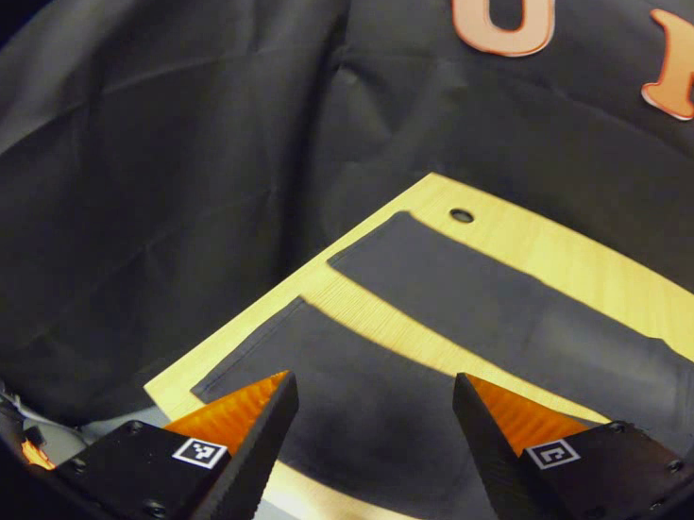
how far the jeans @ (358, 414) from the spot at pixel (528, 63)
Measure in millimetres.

842 millimetres

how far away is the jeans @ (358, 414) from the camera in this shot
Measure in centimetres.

30.8 centimetres

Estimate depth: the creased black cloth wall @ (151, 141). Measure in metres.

0.534 metres

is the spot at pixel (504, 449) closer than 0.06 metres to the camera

no

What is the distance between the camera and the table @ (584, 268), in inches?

19.0 inches

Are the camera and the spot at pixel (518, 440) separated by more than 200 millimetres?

no

